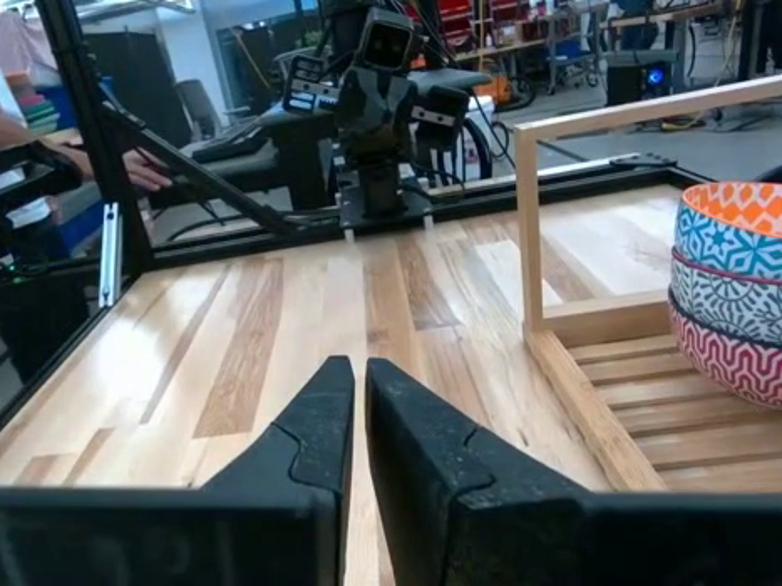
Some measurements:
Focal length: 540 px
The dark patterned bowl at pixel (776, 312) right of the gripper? yes
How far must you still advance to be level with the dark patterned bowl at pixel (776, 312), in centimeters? 16.2
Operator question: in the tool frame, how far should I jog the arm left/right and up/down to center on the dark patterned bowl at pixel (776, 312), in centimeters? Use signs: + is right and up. [22.9, -5.3]
